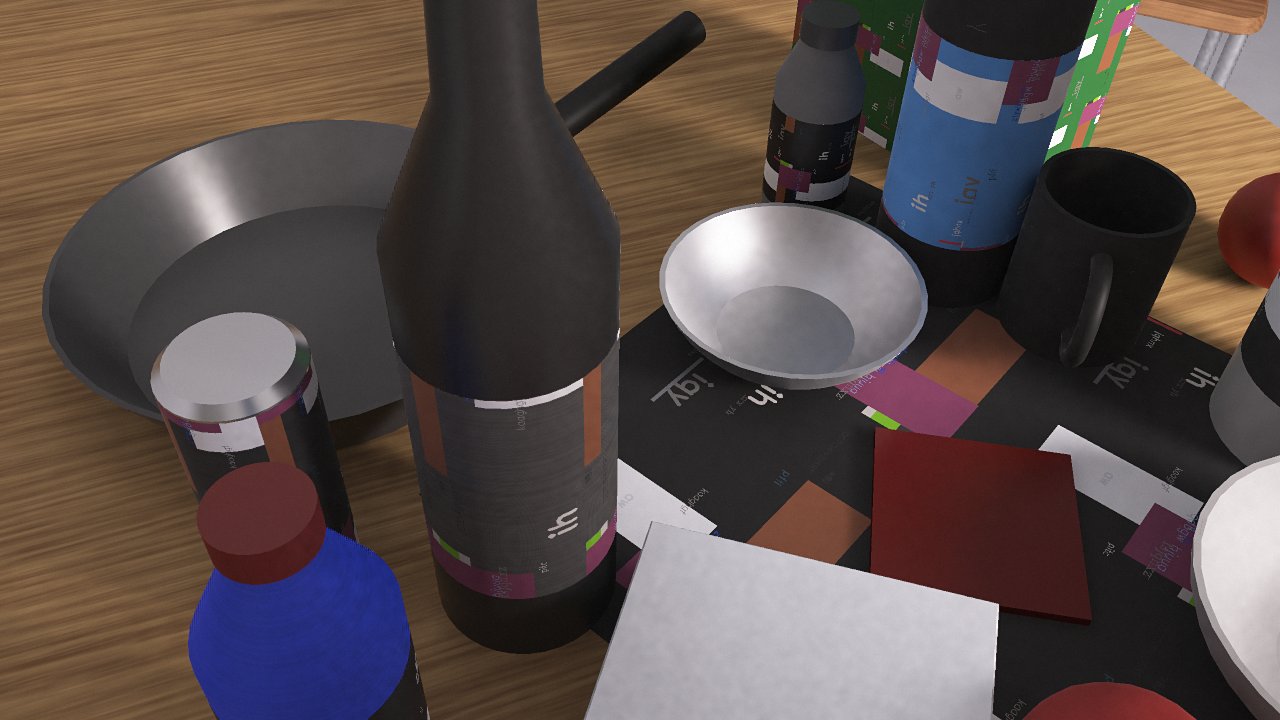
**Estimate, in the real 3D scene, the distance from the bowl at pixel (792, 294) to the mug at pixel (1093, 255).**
The distance of the bowl at pixel (792, 294) from the mug at pixel (1093, 255) is about 6.1 in.

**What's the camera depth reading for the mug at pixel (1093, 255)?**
In camera coordinates, the mug at pixel (1093, 255) has a depth of 21.0 in.

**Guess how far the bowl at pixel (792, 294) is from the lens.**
Along the camera's viewing axis, the bowl at pixel (792, 294) is 24.0 in out.

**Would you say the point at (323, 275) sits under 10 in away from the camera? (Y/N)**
N

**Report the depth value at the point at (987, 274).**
The z-distance from the camera to the point at (987, 274) is 23.6 in.

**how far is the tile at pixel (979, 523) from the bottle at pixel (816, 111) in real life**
From the bottle at pixel (816, 111) to the tile at pixel (979, 523) it is 9.2 in.

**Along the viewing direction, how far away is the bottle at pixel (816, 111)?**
Looking through the camera, the bottle at pixel (816, 111) is about 23.5 in away.

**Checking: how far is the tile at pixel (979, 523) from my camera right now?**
The tile at pixel (979, 523) sits 19.8 in from the camera.

